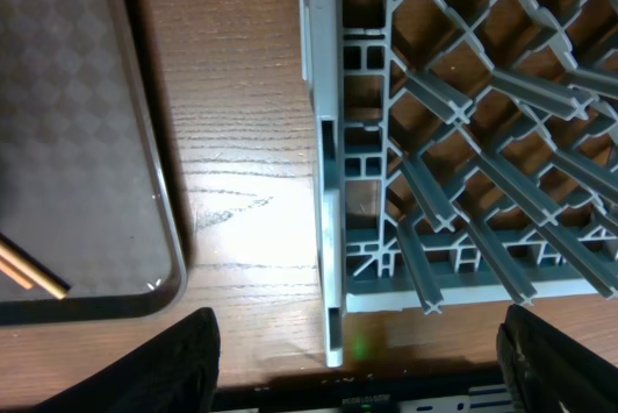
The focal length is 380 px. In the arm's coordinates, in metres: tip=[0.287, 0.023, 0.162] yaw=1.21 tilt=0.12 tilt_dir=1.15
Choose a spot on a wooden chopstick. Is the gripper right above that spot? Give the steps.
Wooden chopstick: pixel (1, 249)
Going straight down, the gripper lands at: (333, 210)
Gap right in the image ≈ -0.227 m
Gap up in the image ≈ -0.071 m
Image right, in the arm's axes = (cos(yaw), sin(yaw)) = (cos(1.21), sin(1.21)) = (0.353, 0.936)
Image up, in the arm's axes = (-sin(yaw), cos(yaw)) = (-0.936, 0.353)
Move = gap right × image right + gap up × image up = -0.227 × (0.353, 0.936) + (-0.071) × (-0.936, 0.353) = (-0.014, -0.238) m
Goal = tip + move = (0.287, 0.023) + (-0.014, -0.238) = (0.273, -0.215) m
Length of the move = √((-0.014)² + (-0.238)²) = 0.238 m
Lined up (within 0.02 m)? 0.238 ≥ 0.02, so no
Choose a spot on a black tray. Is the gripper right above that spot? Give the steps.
Black tray: pixel (76, 197)
Going straight down, the gripper lands at: (333, 210)
Gap right in the image ≈ -0.167 m
Gap up in the image ≈ -0.033 m (measured parallel to the ground, though from here the point appears above the landing spot)
Image right, in the arm's axes = (cos(yaw), sin(yaw)) = (cos(1.21), sin(1.21)) = (0.353, 0.936)
Image up, in the arm's axes = (-sin(yaw), cos(yaw)) = (-0.936, 0.353)
Move = gap right × image right + gap up × image up = -0.167 × (0.353, 0.936) + (-0.033) × (-0.936, 0.353) = (-0.028, -0.168) m
Goal = tip + move = (0.287, 0.023) + (-0.028, -0.168) = (0.259, -0.145) m
Length of the move = √((-0.028)² + (-0.168)²) = 0.170 m
Lined up (within 0.02 m)? 0.170 ≥ 0.02, so no
